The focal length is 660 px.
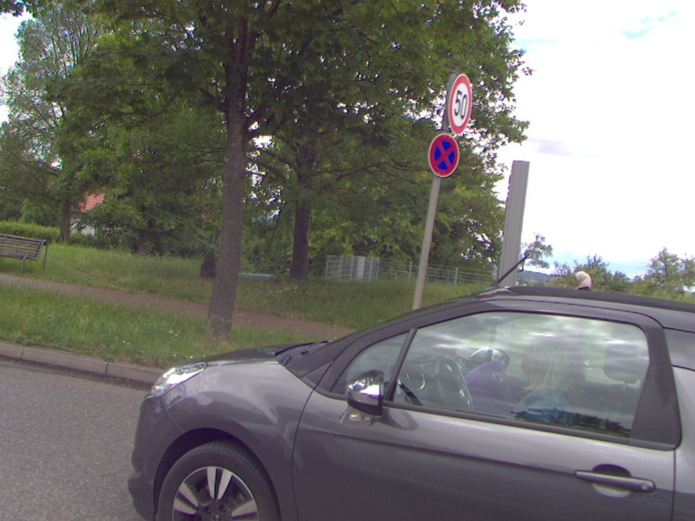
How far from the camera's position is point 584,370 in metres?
2.69

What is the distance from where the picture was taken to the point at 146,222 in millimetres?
35530

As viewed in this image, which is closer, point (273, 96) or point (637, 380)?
point (637, 380)

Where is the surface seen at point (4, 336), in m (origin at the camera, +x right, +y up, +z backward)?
(-3.79, -0.80, -7.10)

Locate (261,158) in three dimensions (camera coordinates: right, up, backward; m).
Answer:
(-2.31, 2.61, -17.48)

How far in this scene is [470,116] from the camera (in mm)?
7004

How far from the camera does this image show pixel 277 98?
8282 millimetres

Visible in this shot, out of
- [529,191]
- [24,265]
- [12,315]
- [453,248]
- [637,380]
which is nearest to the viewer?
[637,380]

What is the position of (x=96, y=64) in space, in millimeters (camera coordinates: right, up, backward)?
(-3294, 2477, -8489)

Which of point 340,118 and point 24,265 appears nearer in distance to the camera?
point 340,118

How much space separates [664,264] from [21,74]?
5100 centimetres

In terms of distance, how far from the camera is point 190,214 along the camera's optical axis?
123 feet

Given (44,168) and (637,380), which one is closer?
(637,380)

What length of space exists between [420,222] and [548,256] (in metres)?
33.3

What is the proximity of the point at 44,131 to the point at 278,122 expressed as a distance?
44.4 m

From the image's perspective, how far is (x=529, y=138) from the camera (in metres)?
15.2

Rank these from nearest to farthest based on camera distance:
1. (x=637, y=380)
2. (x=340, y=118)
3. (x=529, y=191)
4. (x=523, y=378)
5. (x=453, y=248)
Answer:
(x=637, y=380)
(x=523, y=378)
(x=529, y=191)
(x=340, y=118)
(x=453, y=248)

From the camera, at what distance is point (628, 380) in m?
2.61

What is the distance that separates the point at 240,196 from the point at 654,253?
54467mm

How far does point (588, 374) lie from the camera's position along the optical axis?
2678mm

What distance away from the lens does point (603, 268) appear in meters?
52.5

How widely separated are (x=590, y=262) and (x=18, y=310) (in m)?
49.4

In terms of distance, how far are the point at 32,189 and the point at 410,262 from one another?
25.9 meters
